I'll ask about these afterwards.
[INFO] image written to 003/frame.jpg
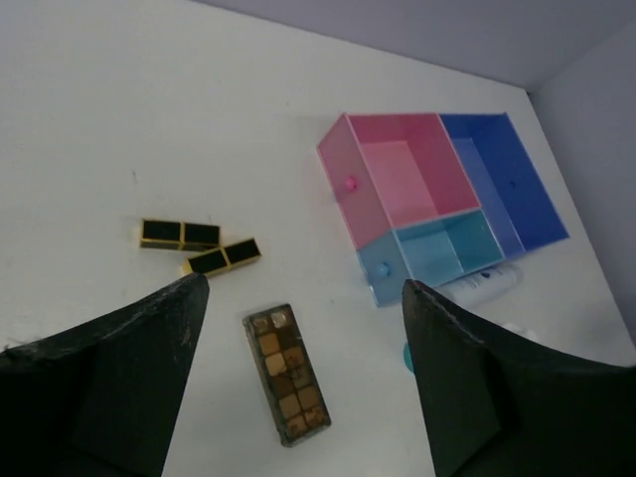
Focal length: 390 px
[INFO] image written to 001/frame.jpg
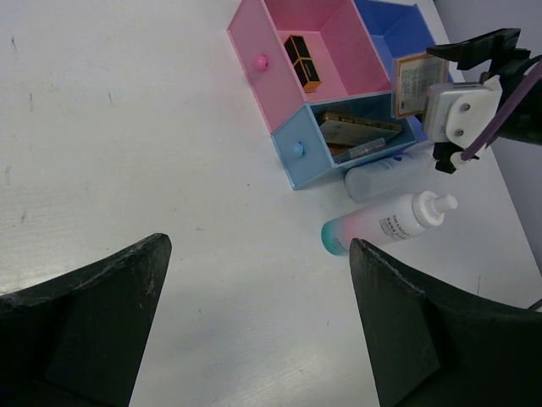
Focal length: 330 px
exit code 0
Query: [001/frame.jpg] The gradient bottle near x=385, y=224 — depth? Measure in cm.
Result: 32cm or so.
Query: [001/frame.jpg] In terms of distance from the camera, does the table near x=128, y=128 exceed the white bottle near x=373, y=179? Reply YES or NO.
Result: NO
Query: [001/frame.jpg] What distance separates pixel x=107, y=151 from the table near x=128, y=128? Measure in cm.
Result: ~3cm
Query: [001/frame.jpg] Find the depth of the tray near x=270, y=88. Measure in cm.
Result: Roughly 38cm from the viewpoint.
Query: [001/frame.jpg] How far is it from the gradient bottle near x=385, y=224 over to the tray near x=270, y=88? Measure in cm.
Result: Approximately 20cm.
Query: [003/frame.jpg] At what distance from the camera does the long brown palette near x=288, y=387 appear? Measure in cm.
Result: 38cm from the camera.
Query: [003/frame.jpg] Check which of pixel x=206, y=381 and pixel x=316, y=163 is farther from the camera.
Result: Pixel x=316, y=163 is deeper.
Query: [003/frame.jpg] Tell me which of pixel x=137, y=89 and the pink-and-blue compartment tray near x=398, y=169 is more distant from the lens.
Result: It would be the pink-and-blue compartment tray near x=398, y=169.
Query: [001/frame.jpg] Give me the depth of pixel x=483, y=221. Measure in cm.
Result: Pixel x=483, y=221 sits about 60cm away.
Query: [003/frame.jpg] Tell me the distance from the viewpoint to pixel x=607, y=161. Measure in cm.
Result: That's 76cm.
